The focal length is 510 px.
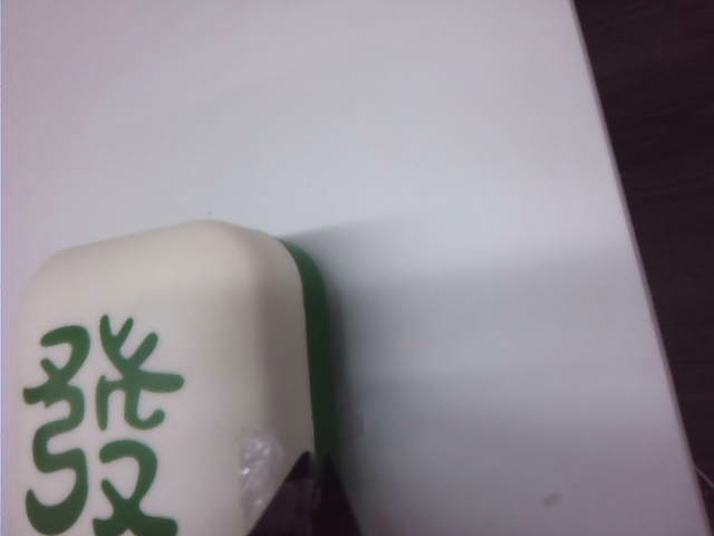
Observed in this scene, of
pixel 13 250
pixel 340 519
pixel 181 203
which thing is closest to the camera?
pixel 340 519

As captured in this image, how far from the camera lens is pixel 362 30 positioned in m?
0.186

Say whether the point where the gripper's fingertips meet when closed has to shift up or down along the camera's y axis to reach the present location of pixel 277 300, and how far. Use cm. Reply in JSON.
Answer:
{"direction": "up", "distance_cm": 2.8}

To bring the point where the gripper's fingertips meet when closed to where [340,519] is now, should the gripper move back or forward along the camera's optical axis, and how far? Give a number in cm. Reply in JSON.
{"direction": "back", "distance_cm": 1.7}

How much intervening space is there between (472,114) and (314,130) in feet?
0.192

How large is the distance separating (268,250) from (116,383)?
0.162 feet

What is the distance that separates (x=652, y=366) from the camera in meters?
0.139

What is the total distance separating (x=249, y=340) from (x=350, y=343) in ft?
0.186

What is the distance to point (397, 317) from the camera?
0.168 metres

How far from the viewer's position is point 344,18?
18.9 cm

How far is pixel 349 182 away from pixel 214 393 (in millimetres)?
91

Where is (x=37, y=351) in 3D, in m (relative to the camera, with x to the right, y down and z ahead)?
(-0.088, 0.023, 0.138)

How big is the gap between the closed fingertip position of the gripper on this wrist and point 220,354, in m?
0.038

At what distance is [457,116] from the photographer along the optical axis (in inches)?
6.63

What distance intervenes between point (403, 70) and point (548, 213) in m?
0.071

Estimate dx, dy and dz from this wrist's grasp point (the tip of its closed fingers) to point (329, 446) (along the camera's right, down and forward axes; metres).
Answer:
(-0.002, 0.022, 0.072)

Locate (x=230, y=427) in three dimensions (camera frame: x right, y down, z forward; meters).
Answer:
(-0.030, 0.037, 0.116)

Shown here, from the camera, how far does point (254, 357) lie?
0.121 metres

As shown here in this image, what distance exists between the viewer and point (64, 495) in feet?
0.415

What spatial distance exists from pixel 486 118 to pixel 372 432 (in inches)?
4.28

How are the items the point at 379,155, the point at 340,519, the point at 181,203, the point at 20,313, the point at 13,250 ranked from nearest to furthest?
the point at 340,519
the point at 20,313
the point at 379,155
the point at 181,203
the point at 13,250

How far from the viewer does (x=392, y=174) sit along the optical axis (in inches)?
6.88

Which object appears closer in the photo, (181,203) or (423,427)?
(423,427)

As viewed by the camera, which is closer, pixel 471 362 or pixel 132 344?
pixel 132 344

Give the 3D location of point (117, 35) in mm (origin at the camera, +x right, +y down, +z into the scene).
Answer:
(-112, -106, 233)

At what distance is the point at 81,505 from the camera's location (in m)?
0.124

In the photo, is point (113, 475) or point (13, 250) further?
point (13, 250)
